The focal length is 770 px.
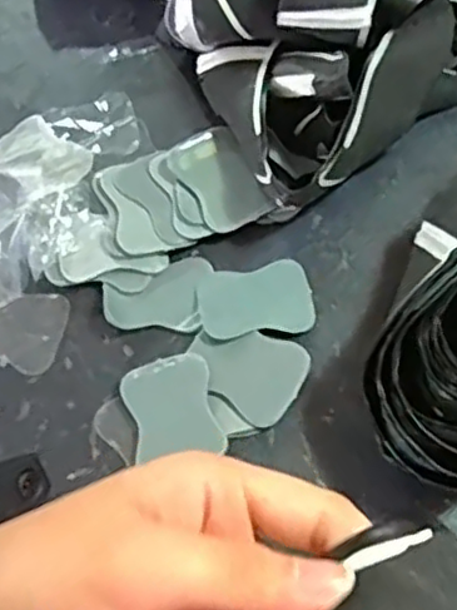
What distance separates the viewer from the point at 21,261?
555 mm

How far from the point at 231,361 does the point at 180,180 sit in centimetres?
13.8

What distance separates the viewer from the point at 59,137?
606mm

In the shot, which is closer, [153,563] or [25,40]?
[153,563]

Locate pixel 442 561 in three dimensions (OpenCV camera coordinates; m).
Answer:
(0.058, 0.069, 0.207)

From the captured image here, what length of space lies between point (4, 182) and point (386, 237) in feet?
0.95

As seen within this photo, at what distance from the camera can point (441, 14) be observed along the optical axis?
54.7 cm

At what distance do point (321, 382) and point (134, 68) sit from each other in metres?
0.31

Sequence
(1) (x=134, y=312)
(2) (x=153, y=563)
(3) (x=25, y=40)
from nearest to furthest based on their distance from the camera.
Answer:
(2) (x=153, y=563), (1) (x=134, y=312), (3) (x=25, y=40)

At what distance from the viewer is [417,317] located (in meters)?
0.45

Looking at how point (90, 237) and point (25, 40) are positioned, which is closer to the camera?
point (90, 237)

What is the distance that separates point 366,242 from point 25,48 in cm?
32.8

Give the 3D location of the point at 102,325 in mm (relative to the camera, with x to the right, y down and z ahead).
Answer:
(-88, 14, 548)

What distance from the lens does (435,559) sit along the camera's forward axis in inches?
8.14

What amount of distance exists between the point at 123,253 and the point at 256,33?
0.19m

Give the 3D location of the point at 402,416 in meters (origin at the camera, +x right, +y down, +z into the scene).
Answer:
(0.101, 0.064, 0.443)

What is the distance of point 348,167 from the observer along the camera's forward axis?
527 mm

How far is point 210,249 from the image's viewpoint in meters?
0.56

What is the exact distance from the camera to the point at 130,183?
56.5 centimetres

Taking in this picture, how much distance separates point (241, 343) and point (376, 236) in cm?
12.9

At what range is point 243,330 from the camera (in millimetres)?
521

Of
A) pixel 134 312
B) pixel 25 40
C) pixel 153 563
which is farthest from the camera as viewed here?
pixel 25 40

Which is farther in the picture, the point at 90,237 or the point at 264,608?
the point at 90,237
